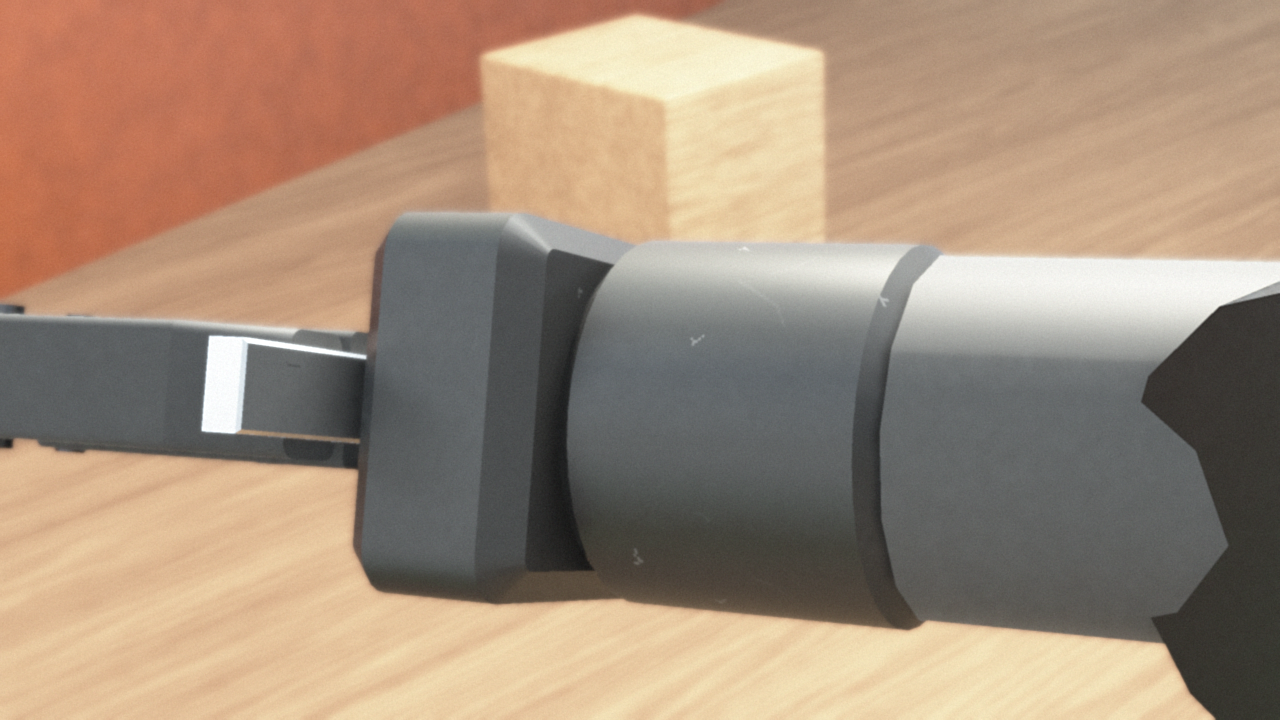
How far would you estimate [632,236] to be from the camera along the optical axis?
3176 millimetres

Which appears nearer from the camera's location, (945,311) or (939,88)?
(945,311)

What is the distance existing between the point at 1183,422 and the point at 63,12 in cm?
348.5

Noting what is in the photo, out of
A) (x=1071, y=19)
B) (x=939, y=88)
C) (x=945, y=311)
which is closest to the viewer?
(x=945, y=311)

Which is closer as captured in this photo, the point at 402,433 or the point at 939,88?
the point at 402,433

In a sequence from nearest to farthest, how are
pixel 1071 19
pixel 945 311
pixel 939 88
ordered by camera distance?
pixel 945 311 → pixel 939 88 → pixel 1071 19

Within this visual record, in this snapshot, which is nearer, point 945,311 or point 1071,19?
point 945,311

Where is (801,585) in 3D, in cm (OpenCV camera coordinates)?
(2.0, 2.8, 27.0)

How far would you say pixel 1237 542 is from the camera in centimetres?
24.0

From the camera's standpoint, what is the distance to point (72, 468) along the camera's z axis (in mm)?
2888

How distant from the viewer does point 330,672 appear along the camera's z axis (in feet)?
7.737

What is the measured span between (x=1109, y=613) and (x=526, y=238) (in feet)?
0.284

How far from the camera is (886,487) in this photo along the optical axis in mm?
259

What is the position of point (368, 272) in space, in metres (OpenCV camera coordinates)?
(-0.453, -0.146, 3.574)

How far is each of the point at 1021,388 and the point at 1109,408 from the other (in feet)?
0.036

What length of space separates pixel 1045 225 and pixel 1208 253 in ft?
0.955

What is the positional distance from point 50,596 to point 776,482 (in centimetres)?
241.0

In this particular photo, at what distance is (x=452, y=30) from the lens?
4421 millimetres

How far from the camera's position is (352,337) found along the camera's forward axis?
0.965 ft

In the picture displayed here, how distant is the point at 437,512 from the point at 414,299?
28 millimetres

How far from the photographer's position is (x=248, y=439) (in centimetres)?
28.0

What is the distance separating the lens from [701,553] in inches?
10.75

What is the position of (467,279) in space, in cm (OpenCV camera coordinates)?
(-2.2, -1.0, 27.5)
